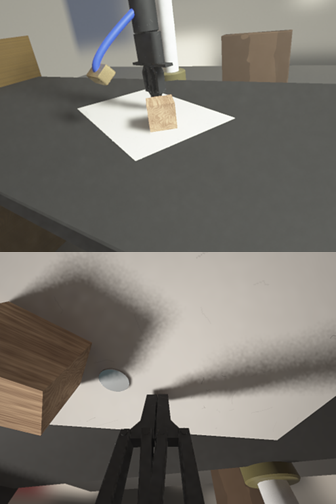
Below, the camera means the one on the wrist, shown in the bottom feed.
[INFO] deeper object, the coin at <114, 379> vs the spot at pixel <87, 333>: The coin at <114, 379>.
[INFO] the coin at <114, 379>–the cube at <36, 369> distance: 5.4 centimetres.
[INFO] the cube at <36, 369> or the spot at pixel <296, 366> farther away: The spot at pixel <296, 366>.
